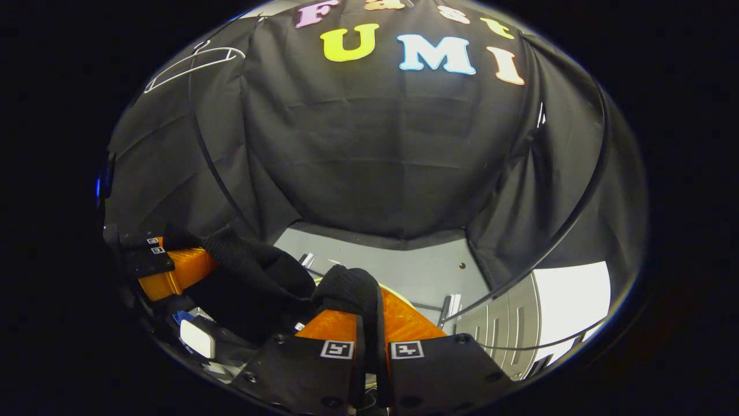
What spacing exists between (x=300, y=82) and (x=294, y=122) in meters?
0.23

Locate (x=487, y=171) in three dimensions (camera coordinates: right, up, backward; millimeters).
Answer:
(646, 254, -856)

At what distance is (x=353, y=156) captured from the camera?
85.3 cm

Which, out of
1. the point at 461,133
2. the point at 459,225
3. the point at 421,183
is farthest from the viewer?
the point at 459,225

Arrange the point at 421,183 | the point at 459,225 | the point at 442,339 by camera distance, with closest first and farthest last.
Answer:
the point at 442,339 → the point at 421,183 → the point at 459,225

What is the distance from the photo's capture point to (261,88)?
1.938 feet

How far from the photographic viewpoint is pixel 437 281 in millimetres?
1001

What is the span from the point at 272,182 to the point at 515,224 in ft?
4.77

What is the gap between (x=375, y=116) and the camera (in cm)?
70.9

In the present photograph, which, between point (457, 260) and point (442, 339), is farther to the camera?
point (457, 260)

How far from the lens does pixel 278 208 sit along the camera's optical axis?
3.536 ft

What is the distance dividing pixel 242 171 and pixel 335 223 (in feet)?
2.30

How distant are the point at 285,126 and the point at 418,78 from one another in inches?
26.53

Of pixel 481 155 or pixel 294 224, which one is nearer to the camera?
pixel 481 155

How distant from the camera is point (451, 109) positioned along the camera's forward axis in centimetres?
63.6

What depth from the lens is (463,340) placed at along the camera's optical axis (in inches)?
2.32

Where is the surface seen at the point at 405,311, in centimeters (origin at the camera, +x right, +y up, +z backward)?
(2.1, -7.1, -10.0)

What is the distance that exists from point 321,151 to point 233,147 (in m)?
0.47

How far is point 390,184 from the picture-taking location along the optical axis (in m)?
0.94

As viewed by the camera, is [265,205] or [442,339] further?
[265,205]

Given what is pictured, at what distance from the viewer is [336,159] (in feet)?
2.87

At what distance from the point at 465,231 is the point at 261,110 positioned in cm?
156.4

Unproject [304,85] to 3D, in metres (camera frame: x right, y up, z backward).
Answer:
(-0.306, 0.663, -0.622)
